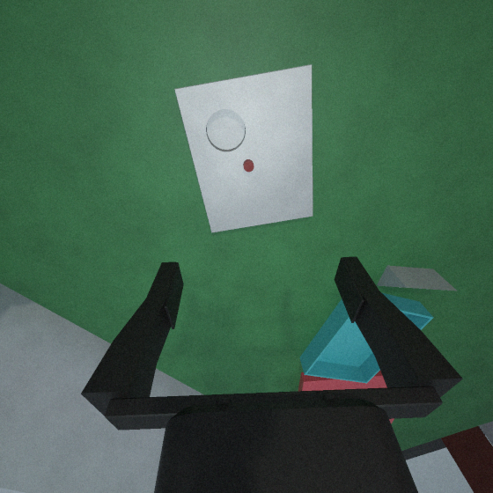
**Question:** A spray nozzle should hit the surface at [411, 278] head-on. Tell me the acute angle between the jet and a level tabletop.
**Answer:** 0°

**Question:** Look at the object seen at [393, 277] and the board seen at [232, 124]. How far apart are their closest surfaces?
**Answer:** 14.1 cm

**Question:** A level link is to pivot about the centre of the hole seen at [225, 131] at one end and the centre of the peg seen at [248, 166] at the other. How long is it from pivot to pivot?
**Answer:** 3.6 cm

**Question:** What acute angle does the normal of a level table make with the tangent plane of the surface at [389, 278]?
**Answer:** 0°

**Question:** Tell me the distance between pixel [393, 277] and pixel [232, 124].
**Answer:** 26.9 cm

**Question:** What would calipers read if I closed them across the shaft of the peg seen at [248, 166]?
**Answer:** 1.0 cm

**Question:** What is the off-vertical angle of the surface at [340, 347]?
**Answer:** 90°

